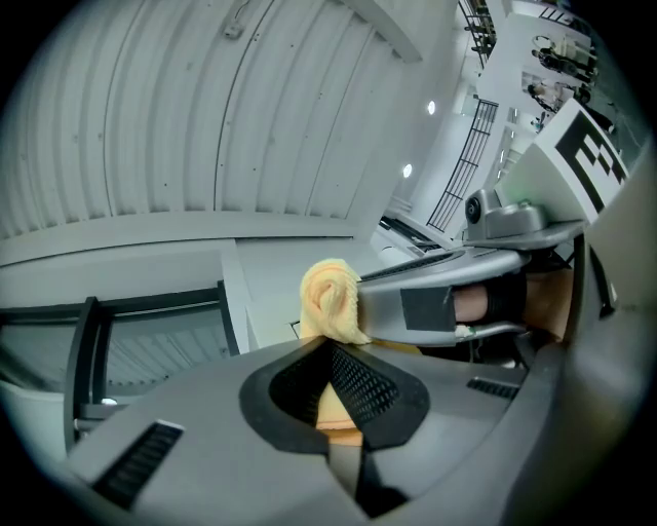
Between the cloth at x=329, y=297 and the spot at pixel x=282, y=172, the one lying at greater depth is the spot at pixel x=282, y=172.
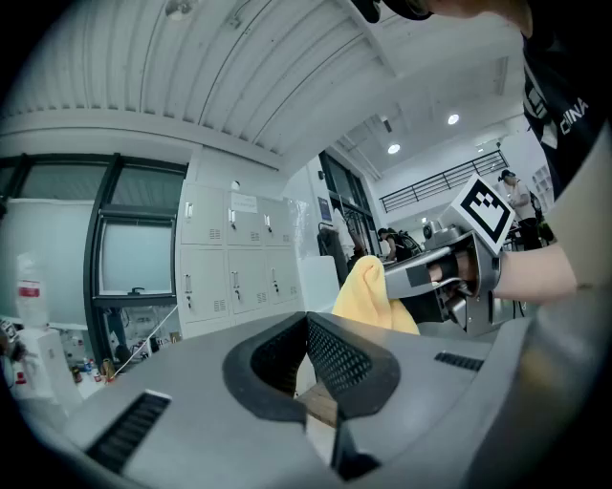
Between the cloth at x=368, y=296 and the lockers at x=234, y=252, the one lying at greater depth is the lockers.
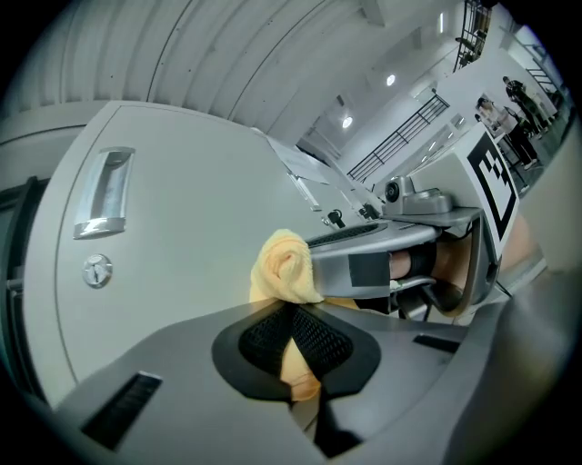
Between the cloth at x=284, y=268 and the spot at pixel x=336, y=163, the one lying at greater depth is the spot at pixel x=336, y=163.
